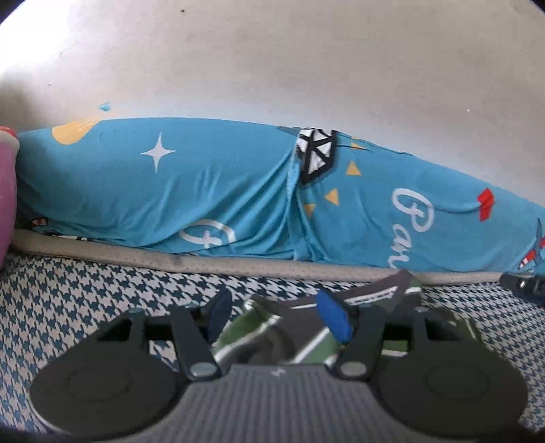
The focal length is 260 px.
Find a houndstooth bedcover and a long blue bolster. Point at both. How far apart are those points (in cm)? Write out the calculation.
Houndstooth bedcover: pixel (85, 300), depth ≈ 23.5 cm
Long blue bolster: pixel (221, 190), depth ≈ 30.6 cm
Offset in the image plane ≈ 21.1 cm
Depth offset = 30.6 - 23.5 = 7.1 cm
Straight-line distance = √(offset in the image plane² + depth offset²) = √(21.1² + 7.1²) = 22.3 cm
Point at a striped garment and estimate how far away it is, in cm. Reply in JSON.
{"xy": [306, 332], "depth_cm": 24.7}
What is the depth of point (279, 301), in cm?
28.8
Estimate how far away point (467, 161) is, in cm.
39.0
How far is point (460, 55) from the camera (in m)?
0.282
